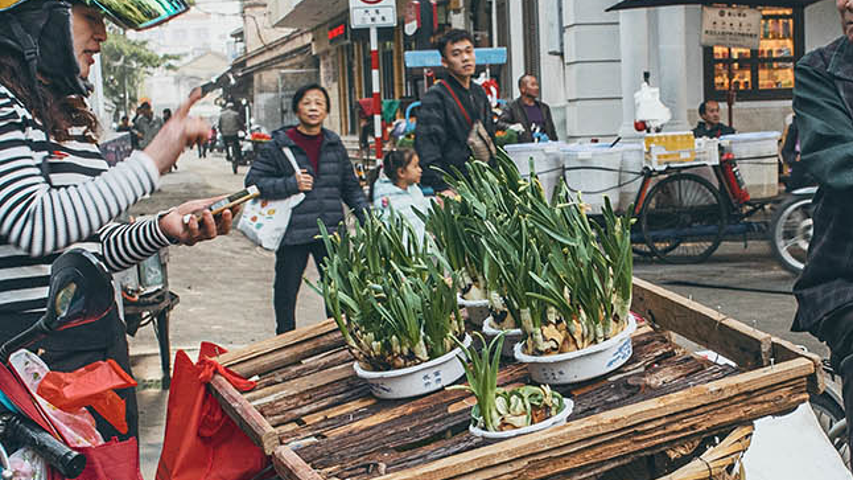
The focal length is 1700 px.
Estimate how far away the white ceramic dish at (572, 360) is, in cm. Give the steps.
Edges: (515, 356), (638, 323)
Actual size ≈ 23.0 cm
Apparent size = sqrt((638 - 515)^2 + (356 - 323)^2) = 127 px
Depth = focal length * actual size / apparent size = 1700 * 23.0 / 127 = 307.9 cm
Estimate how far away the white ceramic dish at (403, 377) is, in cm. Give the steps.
Edges: (355, 372), (462, 355)
Actual size ≈ 20.5 cm
Apparent size = sqrt((462 - 355)^2 + (372 - 355)^2) = 108 px
Depth = focal length * actual size / apparent size = 1700 * 20.5 / 108 = 322.7 cm
